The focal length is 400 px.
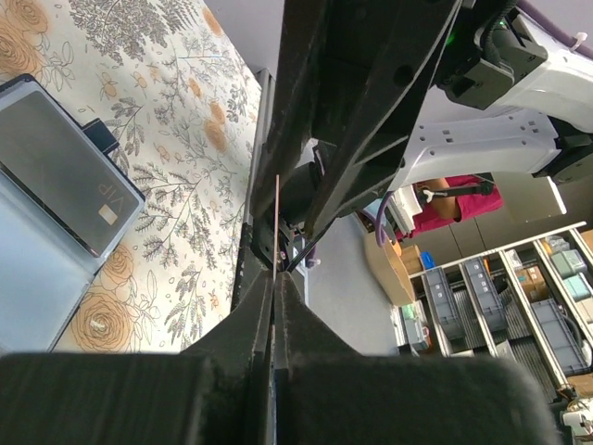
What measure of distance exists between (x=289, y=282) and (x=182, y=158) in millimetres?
261

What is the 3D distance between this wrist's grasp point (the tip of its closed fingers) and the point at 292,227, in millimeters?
328

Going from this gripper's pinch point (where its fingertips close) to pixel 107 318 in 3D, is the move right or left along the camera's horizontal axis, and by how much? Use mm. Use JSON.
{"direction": "left", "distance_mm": 100}

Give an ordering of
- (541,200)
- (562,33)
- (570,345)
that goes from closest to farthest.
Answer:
(562,33), (541,200), (570,345)

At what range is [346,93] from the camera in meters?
0.18

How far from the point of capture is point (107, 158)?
0.24 meters

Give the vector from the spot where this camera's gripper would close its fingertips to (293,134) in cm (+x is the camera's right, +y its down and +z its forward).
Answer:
(0.6, -6.1, 3.7)

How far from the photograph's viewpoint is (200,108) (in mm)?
423

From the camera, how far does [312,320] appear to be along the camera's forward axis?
0.10 metres

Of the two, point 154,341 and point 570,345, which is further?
point 570,345

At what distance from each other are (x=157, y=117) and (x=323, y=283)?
320 millimetres

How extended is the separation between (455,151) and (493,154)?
0.146ft

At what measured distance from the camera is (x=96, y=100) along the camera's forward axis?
28.1cm

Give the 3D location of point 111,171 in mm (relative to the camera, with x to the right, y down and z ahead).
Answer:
(-116, -32, 244)

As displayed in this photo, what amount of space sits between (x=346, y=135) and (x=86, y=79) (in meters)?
0.21

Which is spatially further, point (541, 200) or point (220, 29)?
point (541, 200)

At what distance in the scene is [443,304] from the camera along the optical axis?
410.7cm

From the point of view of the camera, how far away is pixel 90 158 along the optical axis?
232 millimetres

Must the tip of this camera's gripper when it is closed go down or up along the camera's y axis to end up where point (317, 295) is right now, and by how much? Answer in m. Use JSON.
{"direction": "down", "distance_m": 0.074}

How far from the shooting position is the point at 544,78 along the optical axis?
0.33m

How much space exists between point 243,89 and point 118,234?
1.250 feet

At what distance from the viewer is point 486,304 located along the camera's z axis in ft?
12.85

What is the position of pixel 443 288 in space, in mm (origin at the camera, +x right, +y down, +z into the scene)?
(1540, 697, 4229)

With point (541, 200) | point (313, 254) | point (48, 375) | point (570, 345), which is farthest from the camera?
point (570, 345)

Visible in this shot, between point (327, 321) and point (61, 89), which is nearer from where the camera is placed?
point (61, 89)

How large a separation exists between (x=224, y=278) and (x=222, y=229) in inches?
2.03

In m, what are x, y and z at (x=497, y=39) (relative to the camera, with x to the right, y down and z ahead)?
(0.141, -0.129, 0.285)
